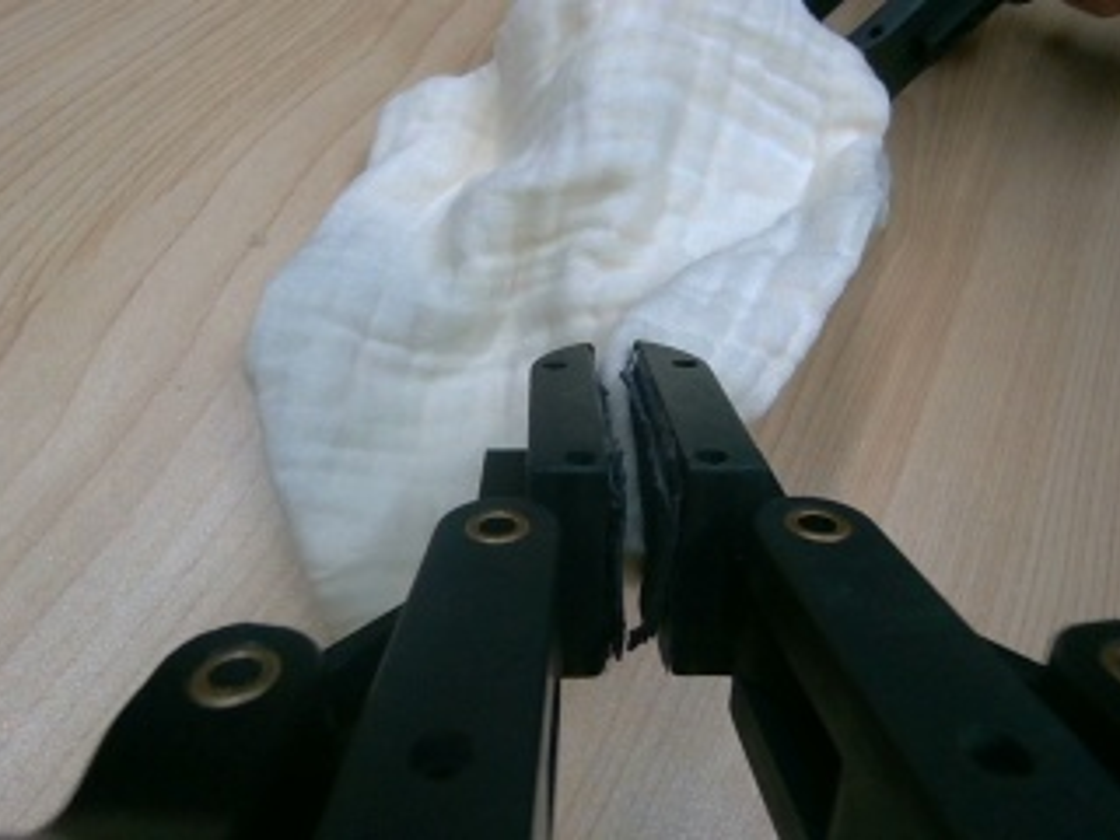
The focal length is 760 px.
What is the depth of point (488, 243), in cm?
16.0
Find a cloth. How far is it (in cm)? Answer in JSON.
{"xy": [589, 225], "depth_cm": 15.5}
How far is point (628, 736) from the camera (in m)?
0.133
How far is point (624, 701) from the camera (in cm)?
13.6
